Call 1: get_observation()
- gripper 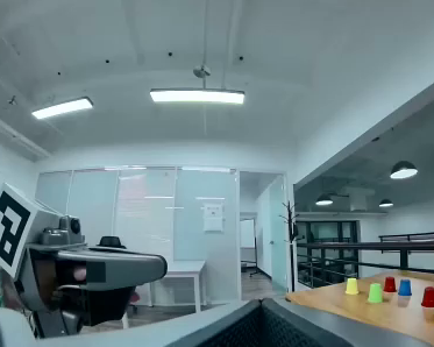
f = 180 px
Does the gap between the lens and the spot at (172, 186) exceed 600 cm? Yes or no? No
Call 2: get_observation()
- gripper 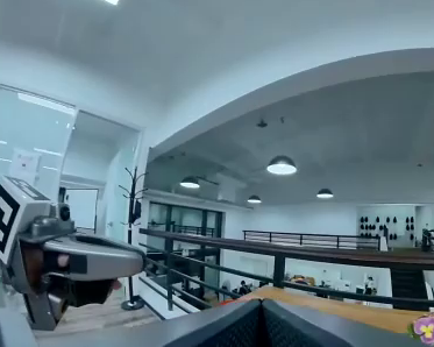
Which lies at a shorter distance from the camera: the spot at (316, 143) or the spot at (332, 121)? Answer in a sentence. The nearer one is the spot at (332, 121).
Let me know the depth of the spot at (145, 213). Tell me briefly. 563 cm or so.
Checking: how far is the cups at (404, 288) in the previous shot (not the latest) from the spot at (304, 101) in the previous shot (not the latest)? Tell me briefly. Looks like 326 cm.
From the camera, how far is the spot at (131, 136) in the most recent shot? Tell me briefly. 281 cm, roughly.
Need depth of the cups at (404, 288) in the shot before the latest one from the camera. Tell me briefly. Estimated at 39 cm.
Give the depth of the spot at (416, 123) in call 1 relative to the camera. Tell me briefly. Somewhere near 224 cm.
